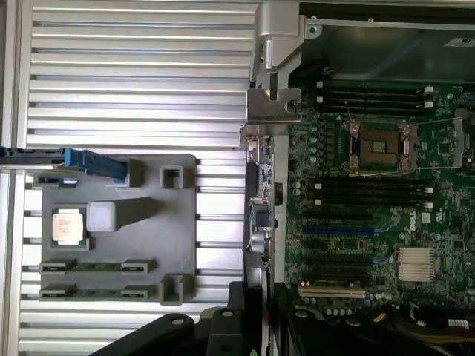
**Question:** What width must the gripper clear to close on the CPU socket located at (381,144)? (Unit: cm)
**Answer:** around 8.6 cm

